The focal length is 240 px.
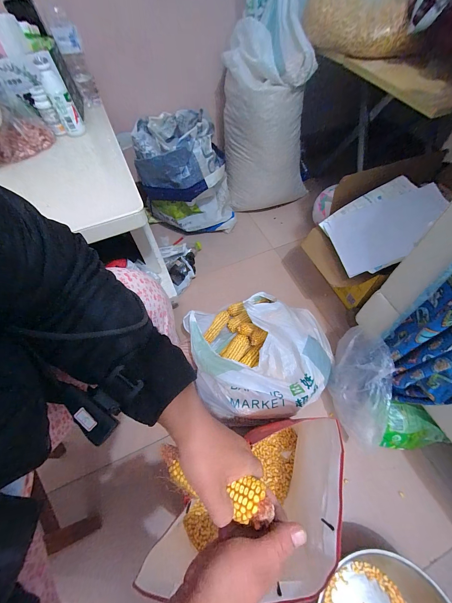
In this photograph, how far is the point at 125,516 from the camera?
595 mm

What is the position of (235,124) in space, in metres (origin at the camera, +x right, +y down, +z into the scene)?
(0.036, -0.632, 0.903)

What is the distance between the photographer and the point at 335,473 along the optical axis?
402mm

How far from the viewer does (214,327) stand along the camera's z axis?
80.5 centimetres

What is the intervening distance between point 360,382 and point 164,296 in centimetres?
50.4

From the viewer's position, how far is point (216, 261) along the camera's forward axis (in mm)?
1035

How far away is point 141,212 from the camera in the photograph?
0.53 m

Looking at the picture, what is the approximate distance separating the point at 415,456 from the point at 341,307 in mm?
481

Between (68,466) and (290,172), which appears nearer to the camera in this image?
(68,466)

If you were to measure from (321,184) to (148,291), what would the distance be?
125.5 centimetres

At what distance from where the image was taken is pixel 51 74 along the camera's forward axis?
62.1cm

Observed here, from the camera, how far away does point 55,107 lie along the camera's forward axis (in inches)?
26.31

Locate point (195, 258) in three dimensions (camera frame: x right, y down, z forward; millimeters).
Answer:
(-126, -179, 1035)

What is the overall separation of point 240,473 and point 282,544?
6.8 cm

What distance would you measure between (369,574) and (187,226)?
1176 millimetres

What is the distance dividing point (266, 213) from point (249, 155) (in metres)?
0.28

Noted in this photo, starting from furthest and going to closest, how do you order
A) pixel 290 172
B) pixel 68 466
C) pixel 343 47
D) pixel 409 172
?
pixel 290 172
pixel 409 172
pixel 343 47
pixel 68 466

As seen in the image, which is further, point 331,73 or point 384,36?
point 331,73

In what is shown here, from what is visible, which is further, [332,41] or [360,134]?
[360,134]

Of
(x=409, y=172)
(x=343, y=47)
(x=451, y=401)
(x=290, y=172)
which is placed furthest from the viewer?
(x=290, y=172)

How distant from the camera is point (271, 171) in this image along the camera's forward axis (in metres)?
0.96

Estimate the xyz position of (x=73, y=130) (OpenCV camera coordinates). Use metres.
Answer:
(-0.418, -0.469, 0.704)

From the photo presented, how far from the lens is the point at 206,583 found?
0.678 feet
